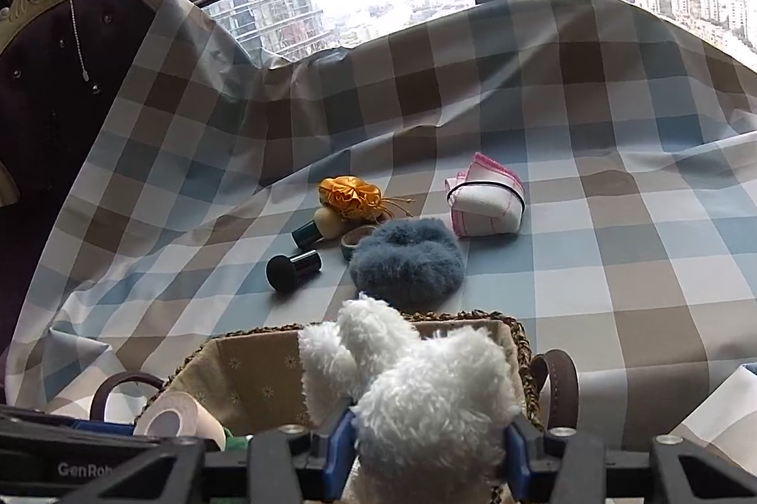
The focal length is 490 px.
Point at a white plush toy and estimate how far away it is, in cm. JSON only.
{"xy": [435, 407], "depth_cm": 11.2}
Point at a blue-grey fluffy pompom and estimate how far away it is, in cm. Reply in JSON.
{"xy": [410, 262], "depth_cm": 40.0}
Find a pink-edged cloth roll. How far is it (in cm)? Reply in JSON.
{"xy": [486, 194], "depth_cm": 47.2}
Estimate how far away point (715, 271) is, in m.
0.377
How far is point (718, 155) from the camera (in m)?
0.501
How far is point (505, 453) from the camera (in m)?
0.113
